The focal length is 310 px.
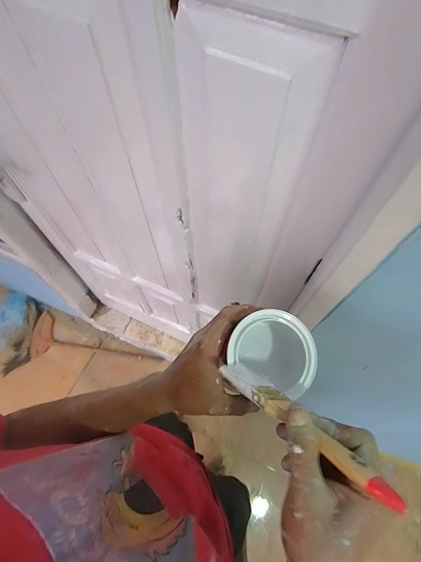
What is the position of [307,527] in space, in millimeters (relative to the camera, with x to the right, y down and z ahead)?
(71, 177, 220)

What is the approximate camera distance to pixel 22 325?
1643 millimetres

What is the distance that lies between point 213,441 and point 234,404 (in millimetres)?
1160

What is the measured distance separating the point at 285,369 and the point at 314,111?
311 mm

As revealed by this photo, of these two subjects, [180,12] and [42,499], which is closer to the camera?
[42,499]

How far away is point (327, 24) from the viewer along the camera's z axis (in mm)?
240

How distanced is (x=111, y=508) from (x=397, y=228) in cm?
38.6

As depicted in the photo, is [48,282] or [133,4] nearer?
[133,4]

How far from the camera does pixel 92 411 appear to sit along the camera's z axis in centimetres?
39.9

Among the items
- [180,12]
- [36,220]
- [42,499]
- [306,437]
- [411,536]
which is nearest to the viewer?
[306,437]

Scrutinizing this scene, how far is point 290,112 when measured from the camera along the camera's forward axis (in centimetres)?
32.0

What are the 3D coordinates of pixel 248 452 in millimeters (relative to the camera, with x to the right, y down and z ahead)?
(172, 731, 1322)

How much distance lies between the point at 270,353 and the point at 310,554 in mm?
229

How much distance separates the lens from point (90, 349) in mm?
1585

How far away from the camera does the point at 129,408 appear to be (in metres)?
0.390

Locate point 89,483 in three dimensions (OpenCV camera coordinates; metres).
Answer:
(-0.112, 0.191, 0.303)

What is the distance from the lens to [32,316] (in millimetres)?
1657

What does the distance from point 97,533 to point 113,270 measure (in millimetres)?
881

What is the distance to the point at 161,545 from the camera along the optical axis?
0.967 feet

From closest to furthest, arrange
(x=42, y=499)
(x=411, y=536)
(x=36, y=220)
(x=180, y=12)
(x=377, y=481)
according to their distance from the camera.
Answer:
(x=377, y=481) → (x=42, y=499) → (x=180, y=12) → (x=36, y=220) → (x=411, y=536)

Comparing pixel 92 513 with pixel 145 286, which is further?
pixel 145 286

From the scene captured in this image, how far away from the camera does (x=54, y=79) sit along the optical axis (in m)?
0.474

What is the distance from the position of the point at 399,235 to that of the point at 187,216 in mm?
386
